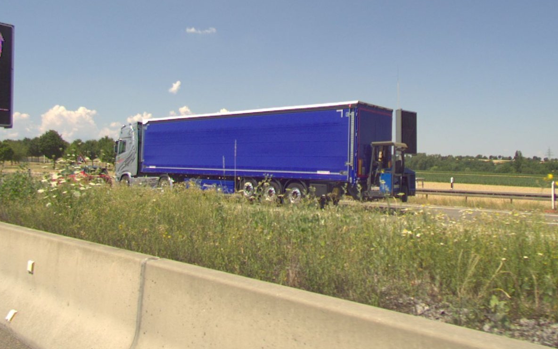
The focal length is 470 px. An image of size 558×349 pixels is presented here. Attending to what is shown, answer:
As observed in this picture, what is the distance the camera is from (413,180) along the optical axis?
15.3 metres

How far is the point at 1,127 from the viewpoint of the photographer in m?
11.4

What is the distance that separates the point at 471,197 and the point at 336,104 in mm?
9233

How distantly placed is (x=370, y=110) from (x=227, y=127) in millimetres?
7233

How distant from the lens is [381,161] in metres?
15.8

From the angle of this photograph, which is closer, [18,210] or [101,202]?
[101,202]

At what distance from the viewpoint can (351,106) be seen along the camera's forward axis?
16.4 meters

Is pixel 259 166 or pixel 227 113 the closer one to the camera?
pixel 259 166

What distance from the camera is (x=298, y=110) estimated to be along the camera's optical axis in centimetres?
1799

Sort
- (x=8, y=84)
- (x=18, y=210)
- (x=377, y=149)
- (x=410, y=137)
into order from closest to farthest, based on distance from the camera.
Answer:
1. (x=18, y=210)
2. (x=8, y=84)
3. (x=377, y=149)
4. (x=410, y=137)

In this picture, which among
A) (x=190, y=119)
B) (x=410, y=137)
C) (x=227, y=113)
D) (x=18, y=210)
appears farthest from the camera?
(x=190, y=119)

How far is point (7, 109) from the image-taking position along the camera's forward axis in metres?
11.2

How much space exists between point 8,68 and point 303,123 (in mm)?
9877

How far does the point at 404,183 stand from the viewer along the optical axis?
630 inches

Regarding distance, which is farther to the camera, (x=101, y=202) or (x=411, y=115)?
(x=411, y=115)

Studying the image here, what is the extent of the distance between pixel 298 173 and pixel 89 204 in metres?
11.9

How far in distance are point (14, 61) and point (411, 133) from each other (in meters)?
12.9

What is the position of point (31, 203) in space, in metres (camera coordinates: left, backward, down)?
(4.23, -8.15, 0.47)

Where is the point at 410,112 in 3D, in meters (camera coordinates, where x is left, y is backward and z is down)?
(-4.93, -17.36, -2.24)

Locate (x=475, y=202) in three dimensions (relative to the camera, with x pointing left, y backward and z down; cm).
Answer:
(-910, -2164, 123)

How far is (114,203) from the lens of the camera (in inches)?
259

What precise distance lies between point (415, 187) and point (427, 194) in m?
0.59

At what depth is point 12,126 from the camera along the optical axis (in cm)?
1163
